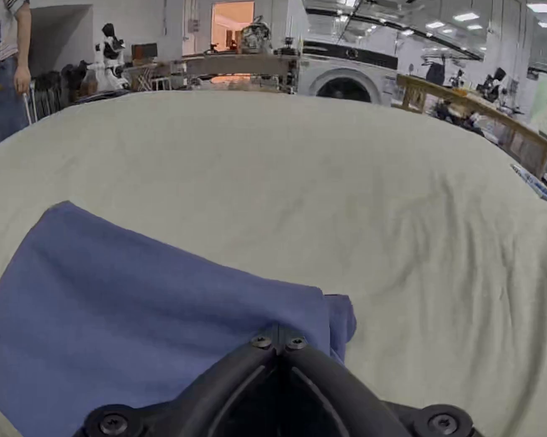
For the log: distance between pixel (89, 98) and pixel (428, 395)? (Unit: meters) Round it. 1.36 meters
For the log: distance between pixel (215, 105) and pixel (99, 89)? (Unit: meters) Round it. 4.98 meters
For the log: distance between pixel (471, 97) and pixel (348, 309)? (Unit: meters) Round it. 1.79 meters
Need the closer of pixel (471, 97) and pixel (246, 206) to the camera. It looks like pixel (246, 206) is nearer.
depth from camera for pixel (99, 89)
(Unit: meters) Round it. Roughly 3.49 meters.
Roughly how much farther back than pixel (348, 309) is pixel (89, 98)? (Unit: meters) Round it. 0.66 meters more distance.
